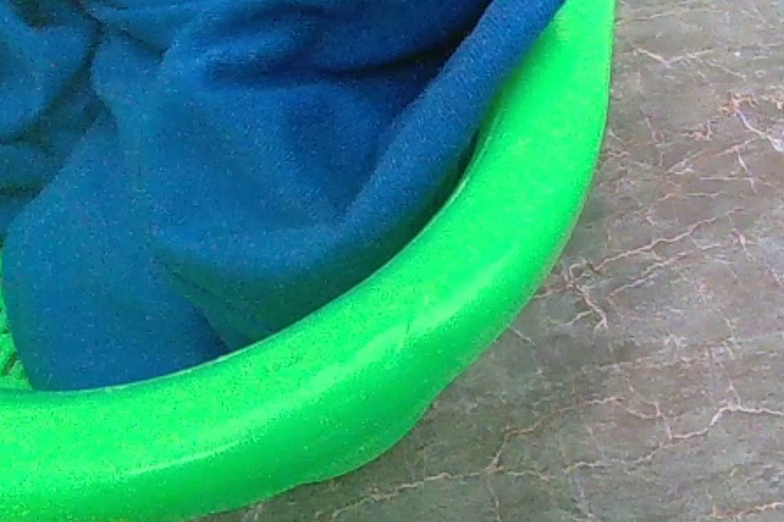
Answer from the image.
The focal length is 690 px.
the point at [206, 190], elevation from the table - 8 cm
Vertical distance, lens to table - 16 cm
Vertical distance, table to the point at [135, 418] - 9 cm
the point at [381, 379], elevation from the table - 9 cm
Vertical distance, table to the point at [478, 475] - 0 cm
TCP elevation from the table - 6 cm
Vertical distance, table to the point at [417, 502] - 0 cm
